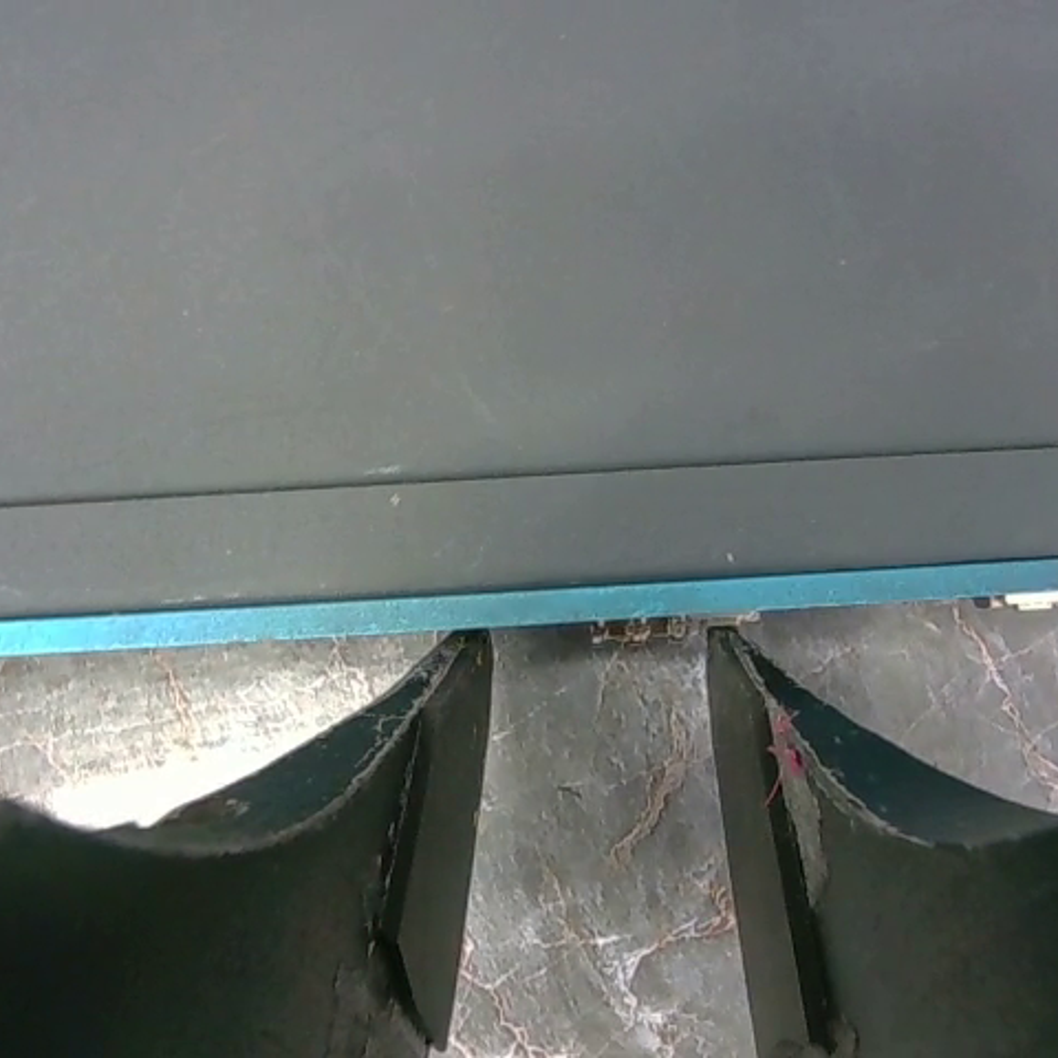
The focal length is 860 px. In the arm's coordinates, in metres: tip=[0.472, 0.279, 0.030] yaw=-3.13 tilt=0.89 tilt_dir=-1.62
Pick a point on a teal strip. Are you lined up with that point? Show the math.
Teal strip: at (20, 638)
Where the gripper would land if lowered vertically: (594, 643)
Offset right in the picture ≈ -0.081 m
Offset up in the picture ≈ 0.005 m
Picture right, in the arm's axes = (cos(yaw), sin(yaw)) = (cos(-3.13), sin(-3.13)) = (-1.000, -0.012)
Picture up, in the arm's axes = (-sin(yaw), cos(yaw)) = (0.012, -1.000)
Move = offset right × picture right + offset up × picture up = -0.081 × (-1.000, -0.012) + 0.005 × (0.012, -1.000) = (0.081, -0.004) m
New position = tip + move = (0.472, 0.279) + (0.081, -0.004) = (0.553, 0.275) m
Length of the move = √(0.081² + (-0.004)²) = 0.081 m
Lined up (within 0.02 m)? 0.081 ≥ 0.02, so no
